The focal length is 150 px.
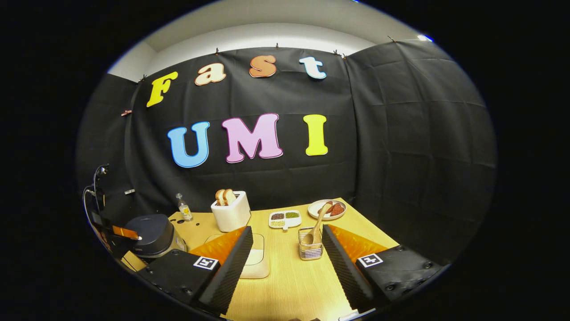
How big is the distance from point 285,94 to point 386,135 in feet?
2.669

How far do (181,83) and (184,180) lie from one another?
781 millimetres

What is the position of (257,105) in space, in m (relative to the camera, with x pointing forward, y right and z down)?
(0.837, -0.186, -0.424)

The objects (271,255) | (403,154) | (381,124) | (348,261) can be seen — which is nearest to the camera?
(348,261)

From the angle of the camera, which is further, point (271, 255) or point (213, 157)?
point (213, 157)

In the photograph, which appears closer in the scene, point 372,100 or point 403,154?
point 403,154

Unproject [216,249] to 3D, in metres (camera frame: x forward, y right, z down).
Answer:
(0.084, -0.055, 0.077)

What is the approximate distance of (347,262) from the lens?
6.6cm

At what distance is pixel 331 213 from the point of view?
63.3 centimetres

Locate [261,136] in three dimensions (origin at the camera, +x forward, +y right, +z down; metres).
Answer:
(0.863, -0.155, -0.196)

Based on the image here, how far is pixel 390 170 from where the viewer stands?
844 mm

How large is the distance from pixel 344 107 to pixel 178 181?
4.575 feet

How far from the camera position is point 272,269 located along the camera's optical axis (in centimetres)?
33.5

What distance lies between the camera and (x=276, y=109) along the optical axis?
874mm

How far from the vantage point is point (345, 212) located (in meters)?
0.652

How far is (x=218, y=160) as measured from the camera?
2.671 ft

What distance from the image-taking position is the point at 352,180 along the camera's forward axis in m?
1.073

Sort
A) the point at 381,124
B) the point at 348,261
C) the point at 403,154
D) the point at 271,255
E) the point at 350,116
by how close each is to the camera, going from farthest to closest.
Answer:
the point at 350,116 → the point at 381,124 → the point at 403,154 → the point at 271,255 → the point at 348,261

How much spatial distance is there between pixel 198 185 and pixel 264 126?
61.0 cm

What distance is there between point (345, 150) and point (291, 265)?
94.7 centimetres

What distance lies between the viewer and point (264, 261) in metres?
0.373

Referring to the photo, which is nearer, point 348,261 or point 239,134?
point 348,261

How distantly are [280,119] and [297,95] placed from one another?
250mm
